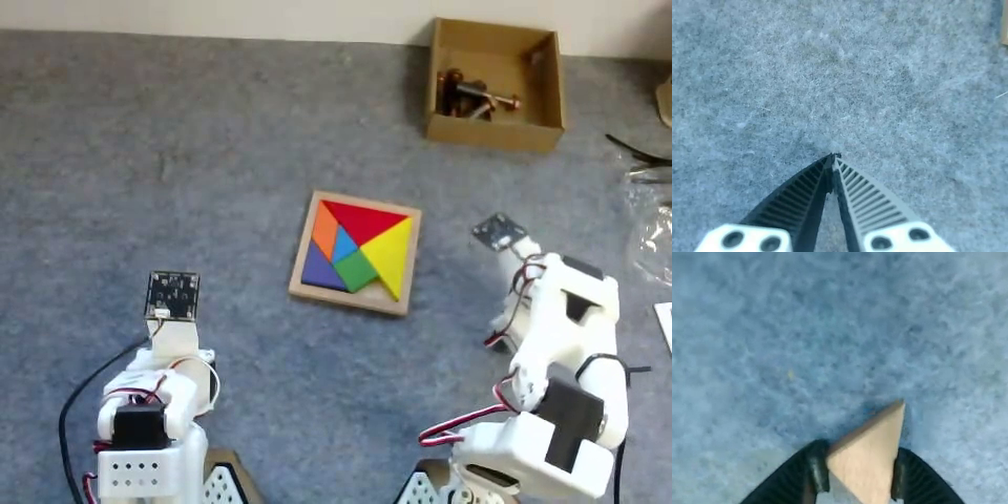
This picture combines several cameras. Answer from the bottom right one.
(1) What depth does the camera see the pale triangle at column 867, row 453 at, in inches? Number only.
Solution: 4.2
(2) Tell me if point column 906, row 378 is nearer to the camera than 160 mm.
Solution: Yes.
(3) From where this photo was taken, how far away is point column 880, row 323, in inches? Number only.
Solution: 3.9
